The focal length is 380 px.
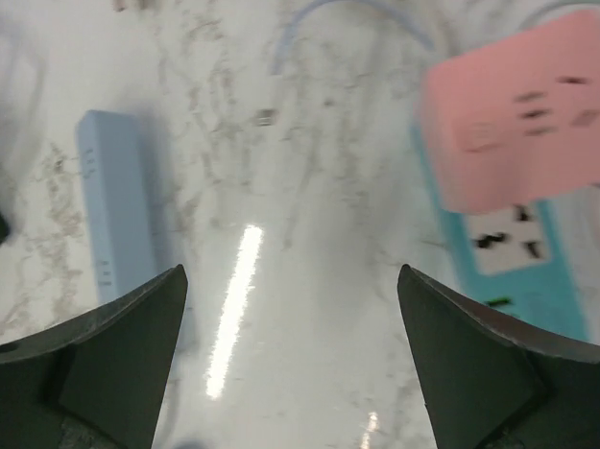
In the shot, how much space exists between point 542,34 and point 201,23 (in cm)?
20.5

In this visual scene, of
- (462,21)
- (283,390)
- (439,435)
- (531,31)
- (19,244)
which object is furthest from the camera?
(19,244)

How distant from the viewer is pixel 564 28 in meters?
0.131

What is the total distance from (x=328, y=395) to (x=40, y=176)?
0.263 metres

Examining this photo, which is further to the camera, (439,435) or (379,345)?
(379,345)

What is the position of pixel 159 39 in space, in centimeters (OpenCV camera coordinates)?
(-9.7, -12.8, 25.7)

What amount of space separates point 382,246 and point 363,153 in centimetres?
5.9

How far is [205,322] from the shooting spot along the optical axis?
0.256m

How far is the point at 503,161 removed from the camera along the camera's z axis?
5.37 inches

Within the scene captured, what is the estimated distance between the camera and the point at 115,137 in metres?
0.238

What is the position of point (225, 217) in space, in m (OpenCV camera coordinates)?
(-0.050, -0.005, 0.251)

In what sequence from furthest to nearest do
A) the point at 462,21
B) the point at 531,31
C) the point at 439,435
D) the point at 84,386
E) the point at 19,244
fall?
the point at 19,244
the point at 462,21
the point at 531,31
the point at 439,435
the point at 84,386

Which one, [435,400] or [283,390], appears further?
[283,390]

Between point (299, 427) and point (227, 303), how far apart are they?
94 mm

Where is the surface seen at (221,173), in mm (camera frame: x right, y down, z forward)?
(-53, -34, 251)

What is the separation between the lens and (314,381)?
0.243m

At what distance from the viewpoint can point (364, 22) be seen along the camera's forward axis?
231 millimetres

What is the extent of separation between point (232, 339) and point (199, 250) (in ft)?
0.210

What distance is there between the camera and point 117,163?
0.237m

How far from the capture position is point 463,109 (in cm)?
13.8

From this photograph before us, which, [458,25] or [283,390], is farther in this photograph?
[283,390]

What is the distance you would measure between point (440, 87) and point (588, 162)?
5.7 centimetres

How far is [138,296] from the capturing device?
112 mm
